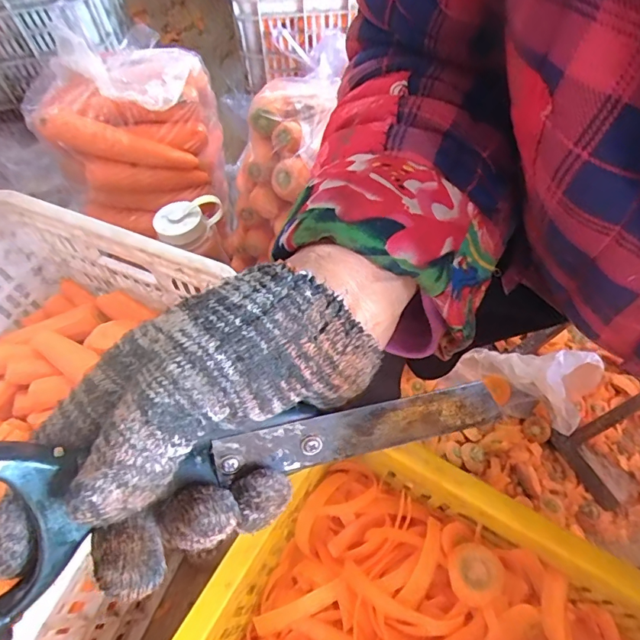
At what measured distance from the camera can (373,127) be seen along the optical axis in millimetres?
216

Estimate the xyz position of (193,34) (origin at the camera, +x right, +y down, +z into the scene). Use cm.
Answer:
(-34.6, -78.1, 125.1)

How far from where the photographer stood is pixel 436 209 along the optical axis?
19.9 cm

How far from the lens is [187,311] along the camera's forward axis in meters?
0.15

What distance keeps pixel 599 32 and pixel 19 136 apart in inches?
42.72

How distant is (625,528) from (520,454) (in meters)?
0.15

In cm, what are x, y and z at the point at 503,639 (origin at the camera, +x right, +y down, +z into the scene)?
(14.1, 24.5, 35.0)

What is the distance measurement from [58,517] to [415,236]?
16.2 cm

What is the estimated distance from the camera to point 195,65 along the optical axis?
2.296 feet

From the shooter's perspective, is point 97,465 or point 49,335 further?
point 49,335

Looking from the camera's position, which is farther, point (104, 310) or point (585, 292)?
point (104, 310)

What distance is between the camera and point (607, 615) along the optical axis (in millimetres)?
367

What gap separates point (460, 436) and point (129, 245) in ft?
1.64

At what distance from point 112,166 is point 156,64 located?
0.537 ft

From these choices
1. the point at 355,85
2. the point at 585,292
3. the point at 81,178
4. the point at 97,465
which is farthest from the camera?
the point at 81,178

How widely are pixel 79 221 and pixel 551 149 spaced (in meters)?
0.50

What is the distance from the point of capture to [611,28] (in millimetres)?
138

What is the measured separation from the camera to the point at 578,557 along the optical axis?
0.32 metres

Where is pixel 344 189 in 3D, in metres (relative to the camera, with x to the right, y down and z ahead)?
(0.010, -0.054, 0.188)

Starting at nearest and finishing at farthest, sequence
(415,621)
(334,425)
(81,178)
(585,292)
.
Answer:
(334,425) → (585,292) → (415,621) → (81,178)

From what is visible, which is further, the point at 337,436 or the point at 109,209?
the point at 109,209

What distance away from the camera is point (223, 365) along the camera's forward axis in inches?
5.39

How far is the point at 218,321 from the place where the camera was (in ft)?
0.47
